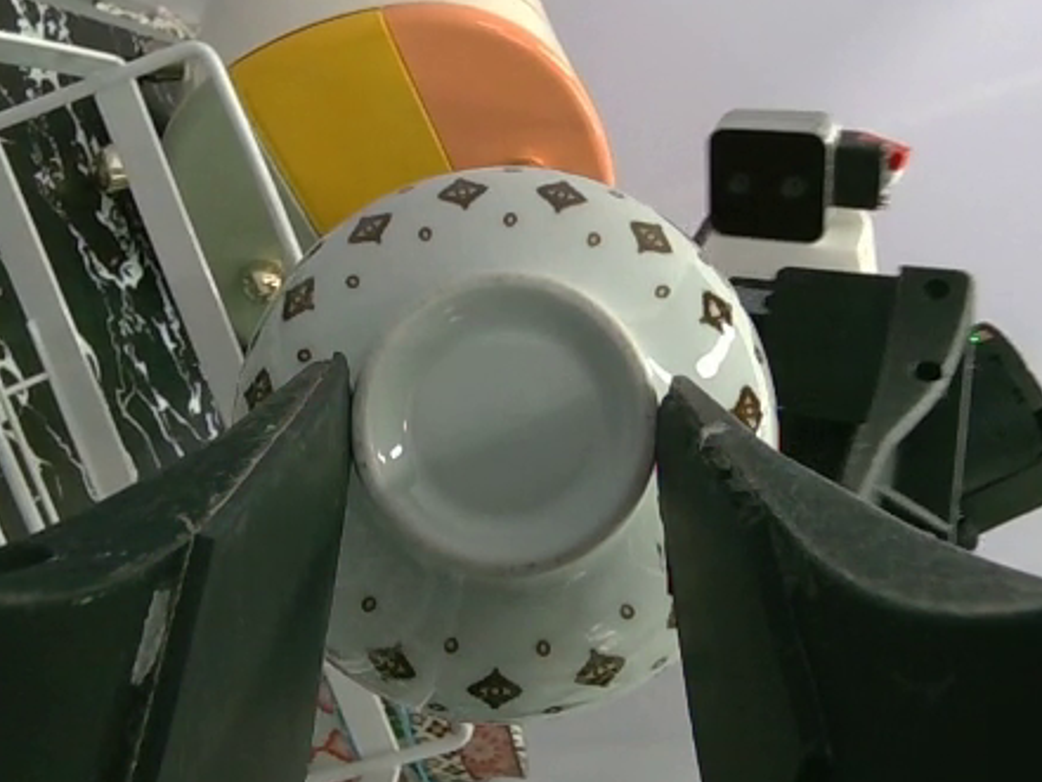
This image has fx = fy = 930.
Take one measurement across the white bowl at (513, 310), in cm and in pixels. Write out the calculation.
Real span ≈ 9.7 cm
Opposite edges: (437, 177), (609, 695)
Span in pixels = √((609 − 437)² + (695 − 177)²) = 546 px
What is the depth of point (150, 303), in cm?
49.2
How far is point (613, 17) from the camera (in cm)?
76.0
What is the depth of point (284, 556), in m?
0.107
